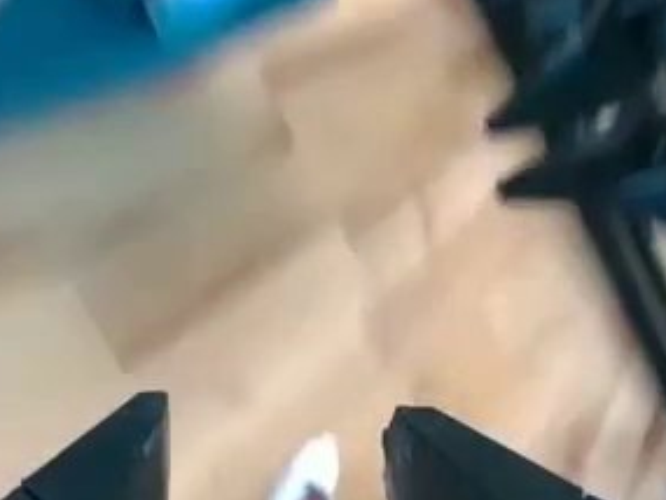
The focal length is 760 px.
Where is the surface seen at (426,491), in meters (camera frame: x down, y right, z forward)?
(0.029, 0.011, 0.090)

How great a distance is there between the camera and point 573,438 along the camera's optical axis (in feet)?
1.69

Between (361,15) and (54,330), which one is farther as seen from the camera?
(361,15)

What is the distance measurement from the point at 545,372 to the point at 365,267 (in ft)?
0.61

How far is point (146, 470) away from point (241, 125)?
0.934 feet

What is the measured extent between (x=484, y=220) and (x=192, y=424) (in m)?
0.29

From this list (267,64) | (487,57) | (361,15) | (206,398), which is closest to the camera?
(206,398)

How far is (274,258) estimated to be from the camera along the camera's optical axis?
0.34 m

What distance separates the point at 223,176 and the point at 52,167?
8.6cm

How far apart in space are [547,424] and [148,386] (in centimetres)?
31.1

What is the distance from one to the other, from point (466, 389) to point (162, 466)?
1.186ft

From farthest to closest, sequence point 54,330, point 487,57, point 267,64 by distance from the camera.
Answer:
point 487,57 > point 267,64 > point 54,330

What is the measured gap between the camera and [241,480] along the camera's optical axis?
28.5 centimetres

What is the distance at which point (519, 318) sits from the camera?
505 millimetres

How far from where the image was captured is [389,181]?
1.422ft

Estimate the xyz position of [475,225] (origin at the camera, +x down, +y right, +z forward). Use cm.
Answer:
(-1.5, 8.7, 49.6)

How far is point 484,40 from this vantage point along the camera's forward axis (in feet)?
1.96

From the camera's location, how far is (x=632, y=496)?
562 mm

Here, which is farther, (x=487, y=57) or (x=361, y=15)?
(x=487, y=57)

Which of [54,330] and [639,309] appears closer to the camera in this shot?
[54,330]

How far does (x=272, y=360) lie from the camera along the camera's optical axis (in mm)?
318

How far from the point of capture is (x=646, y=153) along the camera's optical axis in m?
0.30

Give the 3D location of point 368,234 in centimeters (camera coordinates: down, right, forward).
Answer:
(-0.7, 1.6, 40.2)
